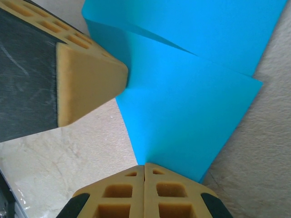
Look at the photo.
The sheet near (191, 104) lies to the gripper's right.
